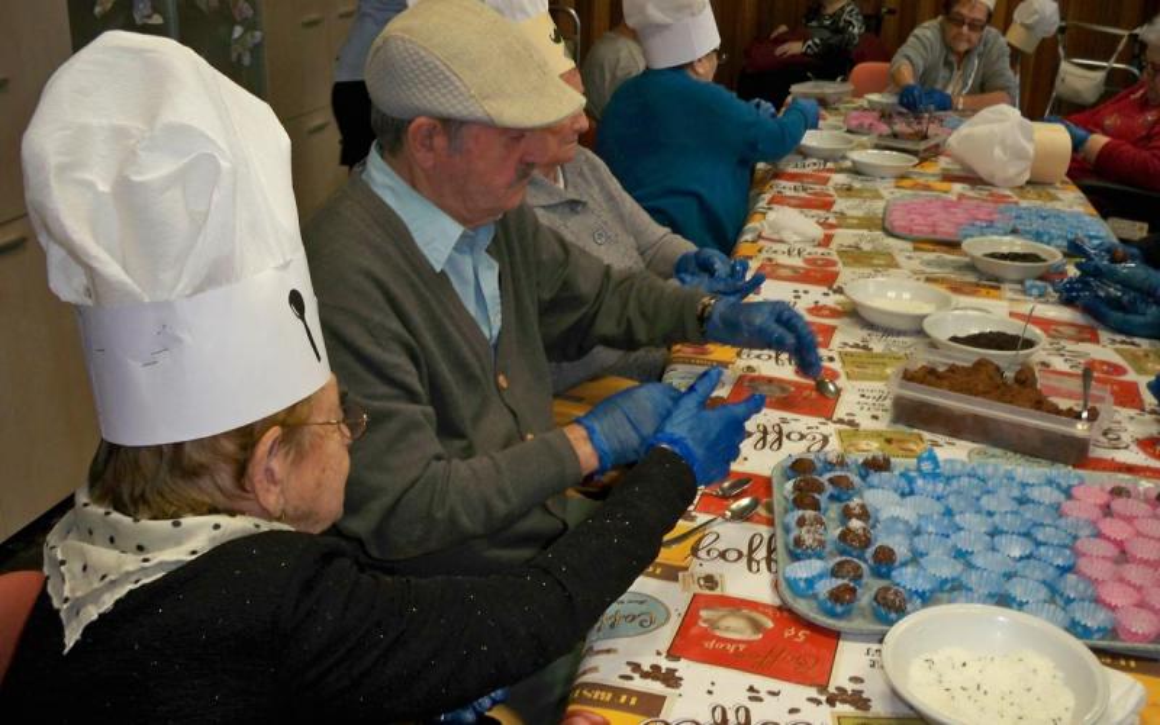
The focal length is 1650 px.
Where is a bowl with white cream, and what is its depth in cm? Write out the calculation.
Position in the image: (896, 302)
Edge pixels: (846, 295), (953, 306)
Size in the image = sqrt((953 - 846)**2 + (306 - 295)**2) = 108 px
Actual size ~ 15.2 cm
Distance from the camera = focal length * actual size / size in the image = 1650 * 15.2 / 108 = 232.2 cm
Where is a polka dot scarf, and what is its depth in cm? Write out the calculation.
Position in the image: (123, 556)
Edge pixels: (48, 579), (289, 527)
Size in the image = sqrt((289 - 48)**2 + (579 - 527)**2) = 247 px
Actual size ~ 20.5 cm
Distance from the camera = focal length * actual size / size in the image = 1650 * 20.5 / 247 = 136.9 cm
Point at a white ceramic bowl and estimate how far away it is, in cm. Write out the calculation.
Position in the image: (980, 324)
Edge pixels: (922, 324), (1041, 344)
Size in the image = sqrt((1041 - 922)**2 + (344 - 324)**2) = 121 px
Actual size ~ 15.8 cm
Distance from the camera = focal length * actual size / size in the image = 1650 * 15.8 / 121 = 215.5 cm
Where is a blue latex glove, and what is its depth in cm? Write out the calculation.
Position in the image: (706, 428)
Edge pixels: (690, 467), (721, 371)
Size in the image = sqrt((721 - 690)**2 + (467 - 371)**2) = 101 px
Actual size ~ 10.6 cm
Distance from the camera = focal length * actual size / size in the image = 1650 * 10.6 / 101 = 173.2 cm
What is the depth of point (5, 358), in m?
2.729
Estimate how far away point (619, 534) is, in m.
1.570
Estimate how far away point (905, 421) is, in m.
1.923
